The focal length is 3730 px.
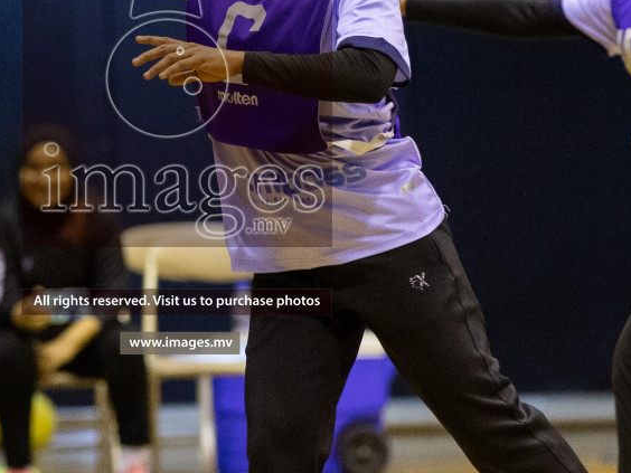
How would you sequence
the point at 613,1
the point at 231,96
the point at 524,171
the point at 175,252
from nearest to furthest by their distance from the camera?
the point at 231,96, the point at 613,1, the point at 175,252, the point at 524,171

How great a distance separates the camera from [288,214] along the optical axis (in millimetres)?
6390

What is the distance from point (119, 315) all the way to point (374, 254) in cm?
798

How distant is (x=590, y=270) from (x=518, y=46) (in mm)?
1242

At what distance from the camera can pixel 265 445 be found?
633 cm

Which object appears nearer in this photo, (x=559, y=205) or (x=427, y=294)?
(x=427, y=294)

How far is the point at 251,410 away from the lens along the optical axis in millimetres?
6358

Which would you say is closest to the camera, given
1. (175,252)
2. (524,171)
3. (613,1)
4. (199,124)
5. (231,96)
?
(231,96)

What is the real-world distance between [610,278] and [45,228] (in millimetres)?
6403

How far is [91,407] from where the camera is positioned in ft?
62.4

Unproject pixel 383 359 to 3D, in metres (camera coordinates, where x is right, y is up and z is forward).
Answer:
(0.26, -0.48, 14.65)

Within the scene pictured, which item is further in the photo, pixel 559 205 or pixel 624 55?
pixel 559 205

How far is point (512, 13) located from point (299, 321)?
2023 millimetres

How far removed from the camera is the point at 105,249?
13812 mm

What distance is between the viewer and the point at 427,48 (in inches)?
760

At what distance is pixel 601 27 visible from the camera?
8.29 m

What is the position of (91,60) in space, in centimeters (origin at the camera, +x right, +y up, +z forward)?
(-51, 40, 849)

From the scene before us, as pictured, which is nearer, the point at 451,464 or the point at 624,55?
the point at 624,55

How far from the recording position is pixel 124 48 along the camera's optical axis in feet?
37.6

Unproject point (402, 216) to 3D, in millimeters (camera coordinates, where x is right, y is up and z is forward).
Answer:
(148, 34, 6385)

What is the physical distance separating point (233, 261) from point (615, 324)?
13136 mm

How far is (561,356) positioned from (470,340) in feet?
43.5

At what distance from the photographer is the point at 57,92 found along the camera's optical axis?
10.4 meters
